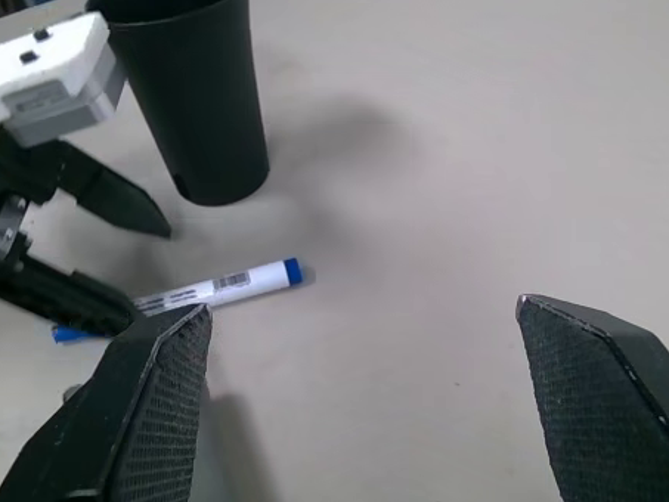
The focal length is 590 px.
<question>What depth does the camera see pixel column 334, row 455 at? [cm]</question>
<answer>It's roughly 22.4 cm from the lens.</answer>
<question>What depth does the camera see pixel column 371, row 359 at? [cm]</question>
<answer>It's roughly 25.4 cm from the lens.</answer>
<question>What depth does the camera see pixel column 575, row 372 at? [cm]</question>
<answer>It's roughly 8.4 cm from the lens.</answer>
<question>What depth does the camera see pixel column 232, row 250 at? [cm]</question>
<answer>It's roughly 31.6 cm from the lens.</answer>
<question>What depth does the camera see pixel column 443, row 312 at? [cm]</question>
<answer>It's roughly 26.9 cm from the lens.</answer>
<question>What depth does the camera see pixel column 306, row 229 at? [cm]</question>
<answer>It's roughly 32.2 cm from the lens.</answer>
